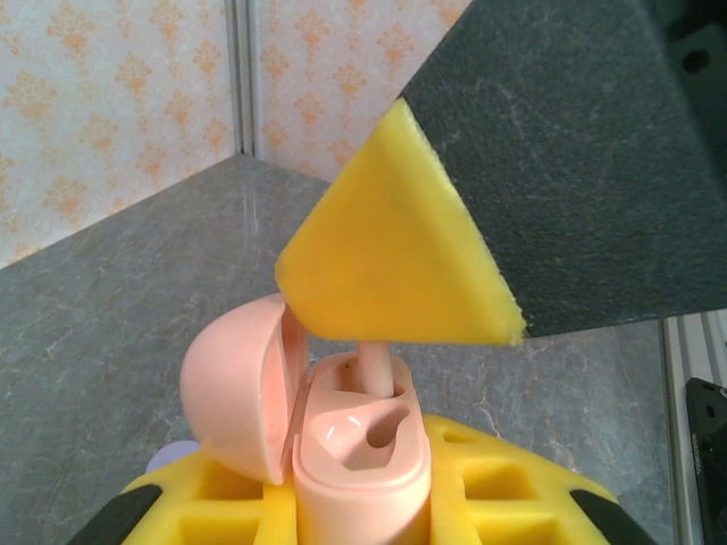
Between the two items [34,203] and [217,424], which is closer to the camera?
[217,424]

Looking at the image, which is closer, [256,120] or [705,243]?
[705,243]

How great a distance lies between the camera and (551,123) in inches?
2.00

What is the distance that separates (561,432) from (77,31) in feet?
2.241

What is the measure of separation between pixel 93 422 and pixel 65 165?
0.358 metres

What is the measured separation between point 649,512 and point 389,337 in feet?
1.350

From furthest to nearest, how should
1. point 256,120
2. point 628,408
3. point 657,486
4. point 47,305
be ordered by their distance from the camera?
1. point 256,120
2. point 47,305
3. point 628,408
4. point 657,486

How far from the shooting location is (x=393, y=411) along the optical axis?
2.99 inches

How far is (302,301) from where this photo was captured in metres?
0.076

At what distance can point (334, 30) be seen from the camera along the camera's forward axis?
0.671m

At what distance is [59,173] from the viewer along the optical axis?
55.8cm

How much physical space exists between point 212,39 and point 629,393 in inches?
29.63

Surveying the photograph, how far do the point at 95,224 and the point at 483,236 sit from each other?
0.654 metres

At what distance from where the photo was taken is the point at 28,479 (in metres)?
0.329

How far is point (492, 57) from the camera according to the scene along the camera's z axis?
50 millimetres

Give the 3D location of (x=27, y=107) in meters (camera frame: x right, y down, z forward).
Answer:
(-0.374, -0.189, 0.502)

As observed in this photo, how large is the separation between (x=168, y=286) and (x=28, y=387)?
0.166 m

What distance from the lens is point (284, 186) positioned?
0.728m

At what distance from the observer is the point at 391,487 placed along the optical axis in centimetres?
5.6

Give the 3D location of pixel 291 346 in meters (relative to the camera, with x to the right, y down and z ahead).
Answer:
(-0.012, 0.014, 0.084)

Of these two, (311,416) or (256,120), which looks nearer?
(311,416)

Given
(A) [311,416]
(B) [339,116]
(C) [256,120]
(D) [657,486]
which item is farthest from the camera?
(C) [256,120]

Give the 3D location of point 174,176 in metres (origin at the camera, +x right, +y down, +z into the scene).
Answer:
(-0.302, -0.159, 0.731)
